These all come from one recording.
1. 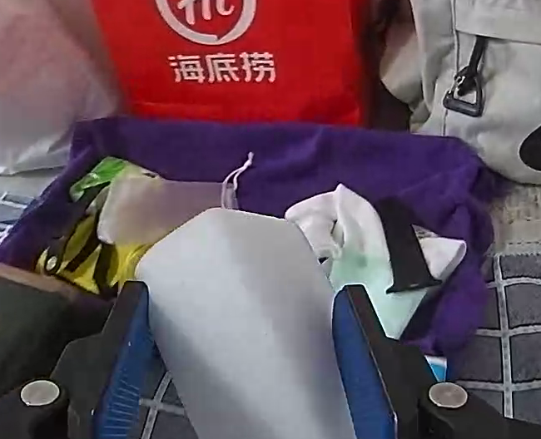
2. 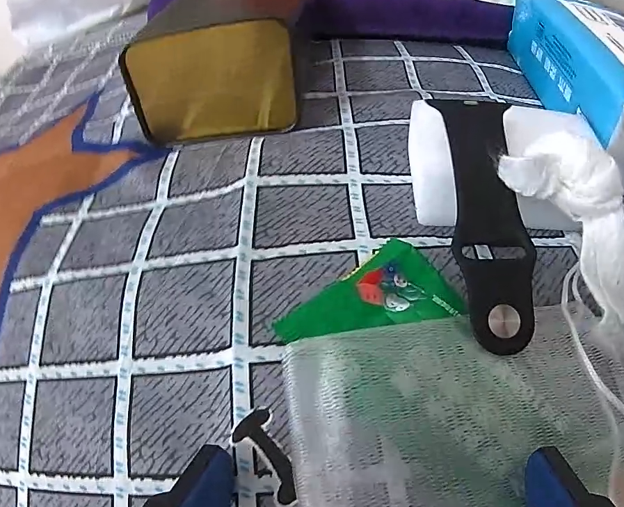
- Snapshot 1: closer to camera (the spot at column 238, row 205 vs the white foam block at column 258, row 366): the white foam block at column 258, row 366
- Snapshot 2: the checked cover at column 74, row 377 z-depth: 13.0 centimetres
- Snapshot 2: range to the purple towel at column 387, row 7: 25.4 centimetres
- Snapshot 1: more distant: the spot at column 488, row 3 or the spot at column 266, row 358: the spot at column 488, row 3
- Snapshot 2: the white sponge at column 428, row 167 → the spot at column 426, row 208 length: 1.6 centimetres
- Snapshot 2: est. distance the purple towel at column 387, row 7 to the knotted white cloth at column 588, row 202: 20.7 centimetres
